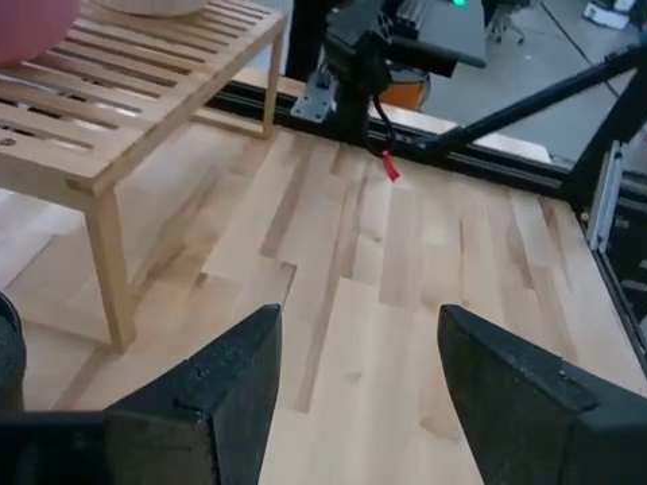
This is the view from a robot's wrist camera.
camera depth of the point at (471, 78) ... 314.7 centimeters.
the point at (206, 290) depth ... 40.2 centimeters.
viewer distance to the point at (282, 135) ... 64.0 centimeters.
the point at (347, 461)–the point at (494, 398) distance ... 26.9 centimeters.
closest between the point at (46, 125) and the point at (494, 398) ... The point at (494, 398).
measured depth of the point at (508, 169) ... 66.4 centimeters.
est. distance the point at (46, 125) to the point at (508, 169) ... 60.6 centimeters.
